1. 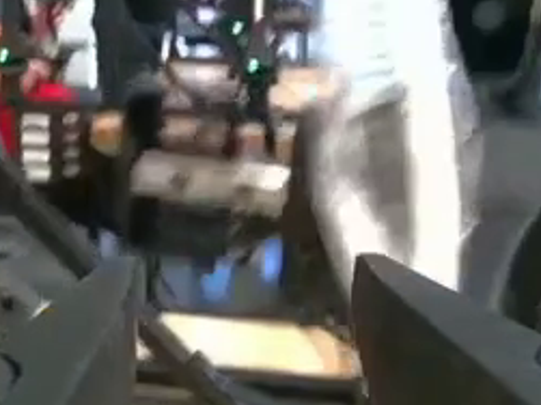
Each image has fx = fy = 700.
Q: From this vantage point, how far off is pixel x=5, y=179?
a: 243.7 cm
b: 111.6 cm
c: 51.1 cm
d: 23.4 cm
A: c: 51.1 cm
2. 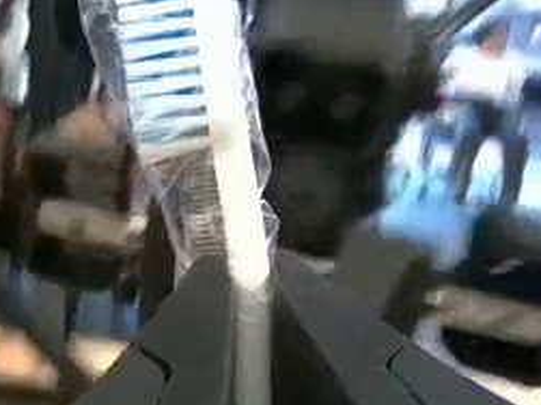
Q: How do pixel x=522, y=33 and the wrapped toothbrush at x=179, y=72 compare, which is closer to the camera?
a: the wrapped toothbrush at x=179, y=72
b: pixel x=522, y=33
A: a: the wrapped toothbrush at x=179, y=72
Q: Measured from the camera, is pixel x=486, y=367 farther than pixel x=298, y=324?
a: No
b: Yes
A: b: Yes
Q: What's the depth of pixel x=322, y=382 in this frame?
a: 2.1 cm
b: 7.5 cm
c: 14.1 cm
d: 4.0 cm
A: b: 7.5 cm
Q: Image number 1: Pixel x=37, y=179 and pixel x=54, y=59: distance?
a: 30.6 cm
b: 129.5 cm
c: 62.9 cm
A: a: 30.6 cm
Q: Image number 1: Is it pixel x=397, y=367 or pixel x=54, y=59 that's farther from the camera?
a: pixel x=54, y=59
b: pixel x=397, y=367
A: a: pixel x=54, y=59
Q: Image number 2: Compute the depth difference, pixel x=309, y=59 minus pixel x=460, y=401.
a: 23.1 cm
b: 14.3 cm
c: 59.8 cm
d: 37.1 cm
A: b: 14.3 cm
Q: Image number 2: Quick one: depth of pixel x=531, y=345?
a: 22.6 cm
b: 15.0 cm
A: a: 22.6 cm
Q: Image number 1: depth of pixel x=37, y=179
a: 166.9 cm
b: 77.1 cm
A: a: 166.9 cm
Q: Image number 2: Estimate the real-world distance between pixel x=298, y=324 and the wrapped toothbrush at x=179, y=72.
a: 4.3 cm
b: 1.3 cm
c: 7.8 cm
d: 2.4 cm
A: a: 4.3 cm
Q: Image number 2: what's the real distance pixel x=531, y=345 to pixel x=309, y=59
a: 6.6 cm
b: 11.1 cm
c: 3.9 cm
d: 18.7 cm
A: b: 11.1 cm
